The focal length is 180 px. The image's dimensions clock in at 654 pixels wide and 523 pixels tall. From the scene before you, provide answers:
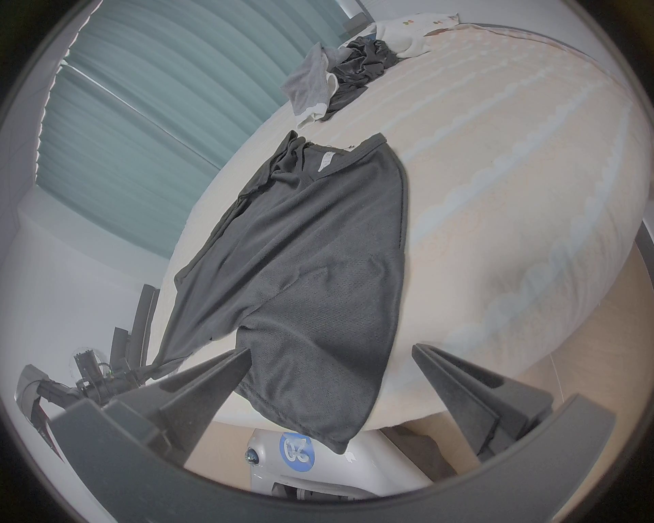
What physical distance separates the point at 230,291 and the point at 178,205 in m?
2.095

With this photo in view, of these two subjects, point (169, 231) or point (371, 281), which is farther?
point (169, 231)

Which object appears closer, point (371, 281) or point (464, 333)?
point (464, 333)

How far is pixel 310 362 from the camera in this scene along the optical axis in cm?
11.5

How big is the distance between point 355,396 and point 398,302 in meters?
0.069

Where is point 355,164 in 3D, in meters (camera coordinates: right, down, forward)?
(0.030, -0.101, 0.170)

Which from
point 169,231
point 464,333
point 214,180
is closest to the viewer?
point 464,333

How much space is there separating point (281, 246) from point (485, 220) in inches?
7.55

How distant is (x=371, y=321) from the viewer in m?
0.111

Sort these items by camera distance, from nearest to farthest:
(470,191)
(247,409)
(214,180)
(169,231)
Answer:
1. (470,191)
2. (247,409)
3. (214,180)
4. (169,231)

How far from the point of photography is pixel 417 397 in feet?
0.282

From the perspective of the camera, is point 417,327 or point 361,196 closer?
point 417,327

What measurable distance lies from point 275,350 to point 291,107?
0.947 metres

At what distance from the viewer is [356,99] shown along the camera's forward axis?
289mm

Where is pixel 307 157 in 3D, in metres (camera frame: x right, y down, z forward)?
(-0.032, -0.171, 0.265)

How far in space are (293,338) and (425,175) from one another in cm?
17.6

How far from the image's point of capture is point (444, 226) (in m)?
0.112

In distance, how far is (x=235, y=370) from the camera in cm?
7.7

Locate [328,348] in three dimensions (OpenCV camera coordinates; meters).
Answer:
(0.001, 0.059, 0.114)

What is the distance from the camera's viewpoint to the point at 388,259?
0.393ft

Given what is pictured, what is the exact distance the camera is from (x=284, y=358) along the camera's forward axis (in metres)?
0.130

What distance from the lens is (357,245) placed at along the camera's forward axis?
0.468 ft

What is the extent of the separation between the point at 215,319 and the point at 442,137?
1.234 ft
